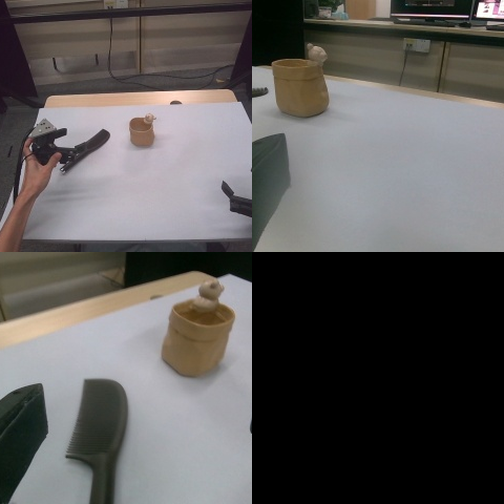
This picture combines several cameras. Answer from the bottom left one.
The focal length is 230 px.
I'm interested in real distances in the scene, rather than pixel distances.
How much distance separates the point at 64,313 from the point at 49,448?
0.291 metres

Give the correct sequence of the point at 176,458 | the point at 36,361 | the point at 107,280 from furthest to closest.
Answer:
the point at 107,280 > the point at 36,361 > the point at 176,458

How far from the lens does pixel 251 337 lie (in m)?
0.383

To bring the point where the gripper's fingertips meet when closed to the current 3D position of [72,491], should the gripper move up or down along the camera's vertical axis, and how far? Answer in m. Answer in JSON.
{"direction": "down", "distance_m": 0.086}

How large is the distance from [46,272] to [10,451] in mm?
1539

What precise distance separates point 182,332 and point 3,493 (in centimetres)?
23.3

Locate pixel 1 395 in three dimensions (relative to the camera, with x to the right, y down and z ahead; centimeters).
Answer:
(-13.7, 1.9, 25.0)

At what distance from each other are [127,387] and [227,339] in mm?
137

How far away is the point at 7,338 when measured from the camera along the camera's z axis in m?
0.358

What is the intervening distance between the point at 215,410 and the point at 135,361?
0.387ft

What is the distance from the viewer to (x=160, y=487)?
0.636 ft

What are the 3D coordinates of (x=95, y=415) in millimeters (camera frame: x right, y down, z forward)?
(-32, 38, 235)

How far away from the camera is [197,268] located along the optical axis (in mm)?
1059

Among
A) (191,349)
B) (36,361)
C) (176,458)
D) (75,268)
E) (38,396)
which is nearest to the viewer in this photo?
(38,396)

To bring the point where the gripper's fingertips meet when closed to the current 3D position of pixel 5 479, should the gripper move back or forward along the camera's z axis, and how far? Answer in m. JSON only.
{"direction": "back", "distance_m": 0.048}

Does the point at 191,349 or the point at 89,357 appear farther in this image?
the point at 89,357

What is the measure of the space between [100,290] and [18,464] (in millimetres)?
2072

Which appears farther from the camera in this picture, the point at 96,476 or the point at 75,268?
the point at 75,268

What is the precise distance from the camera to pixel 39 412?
86 millimetres

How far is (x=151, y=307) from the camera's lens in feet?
1.393

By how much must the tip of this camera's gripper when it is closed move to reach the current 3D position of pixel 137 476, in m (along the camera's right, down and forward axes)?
(0.000, 0.079, 0.086)

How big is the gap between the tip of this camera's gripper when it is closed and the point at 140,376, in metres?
0.178

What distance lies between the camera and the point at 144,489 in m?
0.191

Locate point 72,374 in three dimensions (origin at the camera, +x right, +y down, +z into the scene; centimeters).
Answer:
(-6.7, -0.5, 28.2)

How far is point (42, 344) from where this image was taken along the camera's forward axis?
12.57 inches

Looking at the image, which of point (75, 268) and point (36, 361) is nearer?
point (36, 361)

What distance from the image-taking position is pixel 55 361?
11.68 inches
